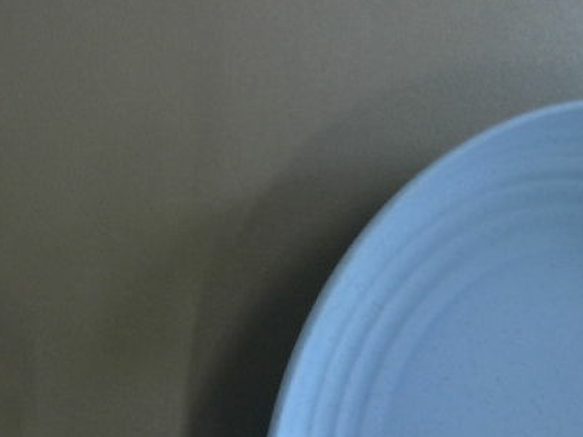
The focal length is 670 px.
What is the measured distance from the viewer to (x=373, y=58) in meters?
0.203

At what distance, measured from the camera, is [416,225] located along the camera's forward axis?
186mm

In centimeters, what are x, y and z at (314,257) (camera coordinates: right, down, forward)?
(0.7, 1.1, 19.6)

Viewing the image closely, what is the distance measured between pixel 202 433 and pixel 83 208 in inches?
2.74

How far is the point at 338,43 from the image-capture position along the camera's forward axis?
0.654 ft

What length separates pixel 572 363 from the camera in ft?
0.730

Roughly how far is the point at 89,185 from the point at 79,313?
0.034m

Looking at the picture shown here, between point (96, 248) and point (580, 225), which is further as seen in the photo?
point (580, 225)

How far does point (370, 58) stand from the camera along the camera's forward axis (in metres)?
0.203

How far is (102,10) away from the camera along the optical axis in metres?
0.176

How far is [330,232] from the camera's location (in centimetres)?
19.8

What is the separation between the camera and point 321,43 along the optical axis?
0.648 ft

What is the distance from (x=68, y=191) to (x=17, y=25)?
45 millimetres

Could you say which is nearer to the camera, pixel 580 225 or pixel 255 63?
pixel 255 63

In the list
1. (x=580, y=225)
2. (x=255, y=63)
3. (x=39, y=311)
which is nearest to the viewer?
(x=39, y=311)

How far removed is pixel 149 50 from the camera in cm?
18.0

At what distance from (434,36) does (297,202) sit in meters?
0.070

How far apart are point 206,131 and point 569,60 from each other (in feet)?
0.418

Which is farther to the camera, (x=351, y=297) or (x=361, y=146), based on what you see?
(x=361, y=146)

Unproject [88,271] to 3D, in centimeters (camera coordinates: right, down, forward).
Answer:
(-5.4, 1.4, 17.4)

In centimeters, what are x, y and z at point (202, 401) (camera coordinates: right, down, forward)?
(-2.5, 5.0, 18.4)

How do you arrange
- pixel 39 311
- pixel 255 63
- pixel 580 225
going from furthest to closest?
pixel 580 225 → pixel 255 63 → pixel 39 311

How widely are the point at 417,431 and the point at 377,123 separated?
9.2 centimetres
